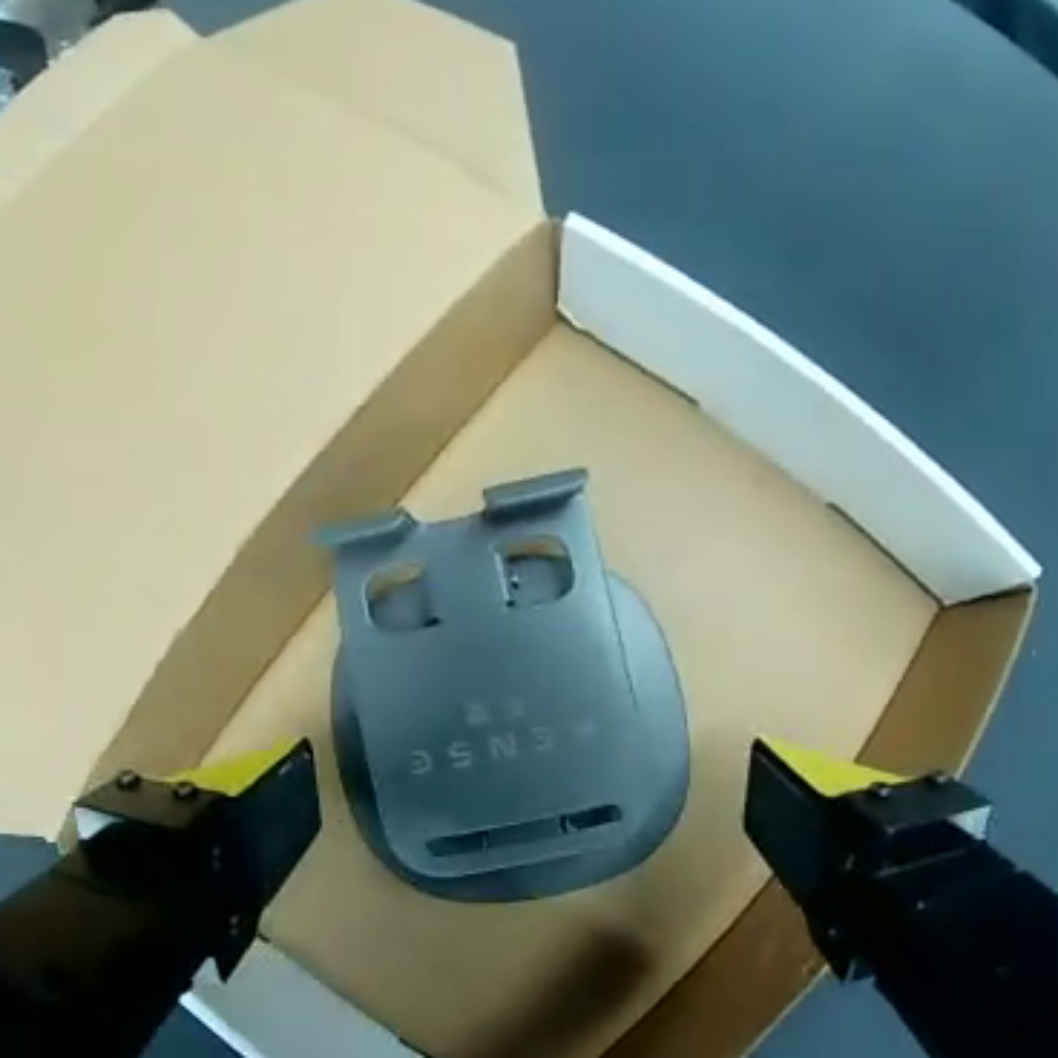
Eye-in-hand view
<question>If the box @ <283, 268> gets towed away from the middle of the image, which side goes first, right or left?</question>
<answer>left</answer>
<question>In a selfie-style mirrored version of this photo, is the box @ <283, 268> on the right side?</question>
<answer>yes</answer>
